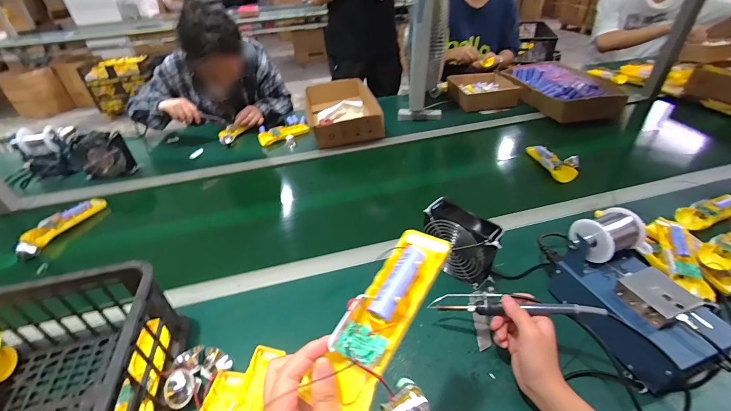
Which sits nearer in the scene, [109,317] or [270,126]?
[109,317]

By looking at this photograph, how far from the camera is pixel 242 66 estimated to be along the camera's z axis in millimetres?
1088

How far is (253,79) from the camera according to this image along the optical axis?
46.41 inches

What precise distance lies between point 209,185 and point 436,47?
0.876 metres

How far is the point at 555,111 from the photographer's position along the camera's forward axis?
41.69 inches

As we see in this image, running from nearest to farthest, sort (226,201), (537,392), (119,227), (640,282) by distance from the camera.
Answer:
(537,392), (640,282), (119,227), (226,201)

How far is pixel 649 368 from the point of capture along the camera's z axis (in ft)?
1.313

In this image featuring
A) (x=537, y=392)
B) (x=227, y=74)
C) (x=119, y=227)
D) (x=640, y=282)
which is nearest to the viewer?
(x=537, y=392)

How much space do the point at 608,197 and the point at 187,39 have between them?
1139mm

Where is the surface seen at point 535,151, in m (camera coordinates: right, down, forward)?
(0.453, -0.145, 0.870)

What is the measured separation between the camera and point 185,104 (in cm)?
98.4

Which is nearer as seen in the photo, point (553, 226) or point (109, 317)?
point (109, 317)

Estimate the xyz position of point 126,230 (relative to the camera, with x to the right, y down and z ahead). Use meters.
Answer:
(-0.716, 0.074, 0.975)

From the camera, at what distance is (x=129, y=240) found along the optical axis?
987mm

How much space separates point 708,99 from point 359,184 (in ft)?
3.621

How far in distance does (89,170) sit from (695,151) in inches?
74.42

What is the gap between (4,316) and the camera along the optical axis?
0.453m

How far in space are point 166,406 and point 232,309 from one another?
0.567ft

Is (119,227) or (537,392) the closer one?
(537,392)

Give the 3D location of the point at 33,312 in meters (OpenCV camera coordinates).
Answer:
(-0.473, 0.153, 0.465)

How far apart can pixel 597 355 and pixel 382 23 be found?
4.931 ft

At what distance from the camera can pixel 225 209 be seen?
3.876ft

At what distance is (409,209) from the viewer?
125.0 cm
